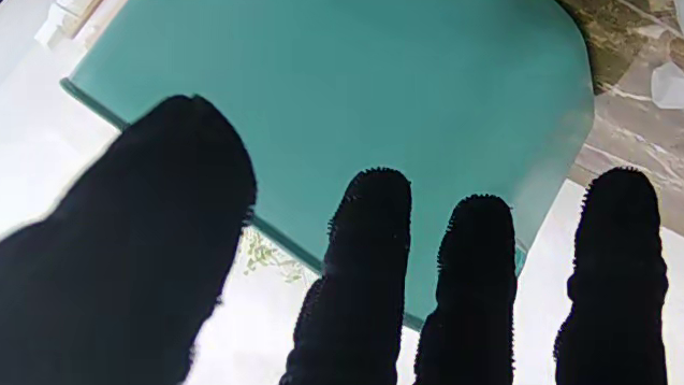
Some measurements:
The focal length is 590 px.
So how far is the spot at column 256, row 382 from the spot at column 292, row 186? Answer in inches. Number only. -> 18.8
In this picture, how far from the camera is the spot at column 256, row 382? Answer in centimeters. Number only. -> 66.0
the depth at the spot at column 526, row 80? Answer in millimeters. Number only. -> 233
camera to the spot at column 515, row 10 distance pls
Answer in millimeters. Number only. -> 231
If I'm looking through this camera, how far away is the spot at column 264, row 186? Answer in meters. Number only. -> 0.240
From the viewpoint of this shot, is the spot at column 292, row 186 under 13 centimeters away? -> nope
